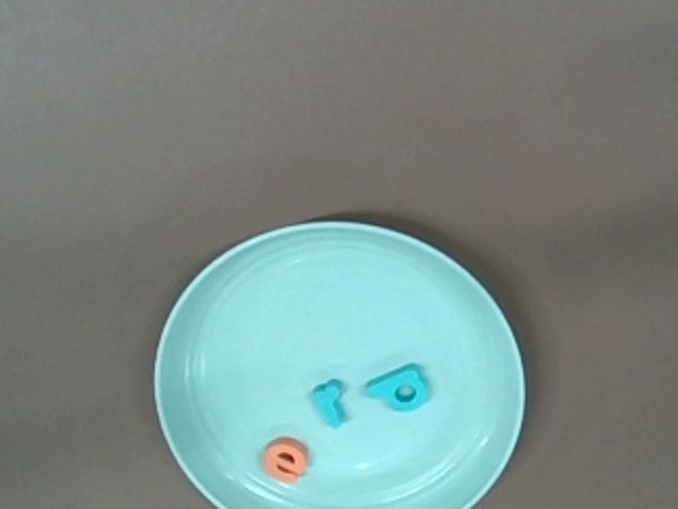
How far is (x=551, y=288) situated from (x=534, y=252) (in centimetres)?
2.2

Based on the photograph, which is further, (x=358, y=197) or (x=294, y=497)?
(x=294, y=497)

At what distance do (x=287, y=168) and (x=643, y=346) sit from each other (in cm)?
21.5

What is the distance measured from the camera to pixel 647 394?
44.1cm

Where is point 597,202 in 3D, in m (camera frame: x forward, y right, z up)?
(0.409, 0.133, 0.027)

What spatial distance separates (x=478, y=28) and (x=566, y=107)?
0.059 metres

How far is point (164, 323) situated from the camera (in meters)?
0.456

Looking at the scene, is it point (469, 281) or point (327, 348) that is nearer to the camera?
point (469, 281)

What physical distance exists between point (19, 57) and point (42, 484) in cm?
25.3

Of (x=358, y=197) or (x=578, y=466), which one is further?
(x=578, y=466)

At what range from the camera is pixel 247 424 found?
1.532ft

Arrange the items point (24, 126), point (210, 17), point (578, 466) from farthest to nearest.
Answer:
point (578, 466) > point (24, 126) > point (210, 17)

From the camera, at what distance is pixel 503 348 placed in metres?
0.425

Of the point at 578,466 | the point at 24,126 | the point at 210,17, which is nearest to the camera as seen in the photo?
the point at 210,17

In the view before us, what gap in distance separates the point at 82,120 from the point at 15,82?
3.7 centimetres

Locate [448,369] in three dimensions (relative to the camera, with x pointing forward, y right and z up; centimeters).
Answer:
(44.3, 6.1, -6.3)

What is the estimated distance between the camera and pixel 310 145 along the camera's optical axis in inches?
16.35

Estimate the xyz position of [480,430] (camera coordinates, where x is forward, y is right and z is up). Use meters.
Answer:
(0.446, 0.079, -0.098)

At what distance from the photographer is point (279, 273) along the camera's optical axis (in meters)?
0.434

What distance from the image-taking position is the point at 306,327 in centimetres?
44.4

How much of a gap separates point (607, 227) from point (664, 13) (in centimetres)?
10.8

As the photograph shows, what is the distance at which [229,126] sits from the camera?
416 millimetres

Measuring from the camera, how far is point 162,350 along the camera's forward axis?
1.426ft
